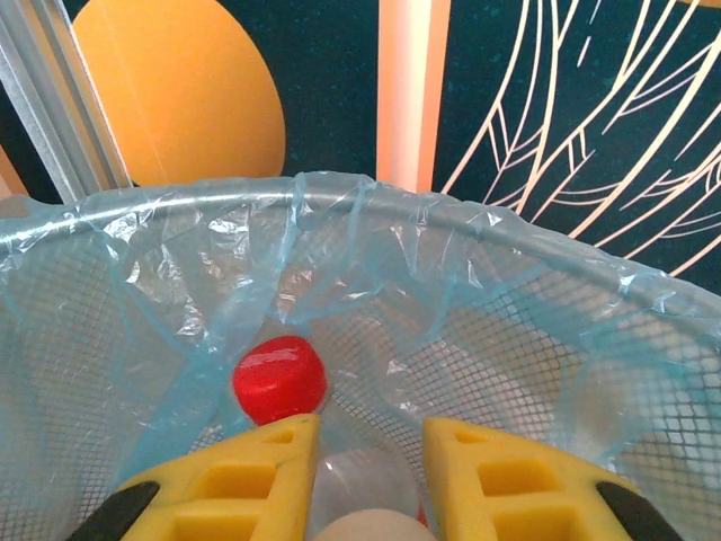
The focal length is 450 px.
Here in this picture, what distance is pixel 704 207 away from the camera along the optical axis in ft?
0.979

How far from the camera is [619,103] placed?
0.877 ft

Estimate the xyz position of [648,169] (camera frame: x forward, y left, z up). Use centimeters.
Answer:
(29.0, -19.0, 6.8)

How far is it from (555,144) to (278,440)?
0.282m

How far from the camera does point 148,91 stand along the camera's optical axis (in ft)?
1.079

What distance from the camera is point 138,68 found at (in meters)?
0.318

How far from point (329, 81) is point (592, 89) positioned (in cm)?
16.4

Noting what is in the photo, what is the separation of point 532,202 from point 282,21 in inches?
8.23

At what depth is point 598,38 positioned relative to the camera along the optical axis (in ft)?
0.813

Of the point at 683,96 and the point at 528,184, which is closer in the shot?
the point at 683,96

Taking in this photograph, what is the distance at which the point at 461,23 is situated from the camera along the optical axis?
25.7cm

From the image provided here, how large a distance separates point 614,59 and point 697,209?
0.125 m

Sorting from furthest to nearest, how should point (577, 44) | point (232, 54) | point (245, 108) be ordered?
1. point (245, 108)
2. point (232, 54)
3. point (577, 44)

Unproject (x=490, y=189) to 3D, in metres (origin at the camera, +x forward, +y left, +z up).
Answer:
(0.324, -0.096, 0.061)

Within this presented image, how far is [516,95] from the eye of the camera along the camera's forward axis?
27.7cm

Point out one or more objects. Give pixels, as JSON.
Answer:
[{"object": "pale bottle", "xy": [361, 485]}]

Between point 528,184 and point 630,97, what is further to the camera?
point 528,184

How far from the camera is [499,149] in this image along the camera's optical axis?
0.303m
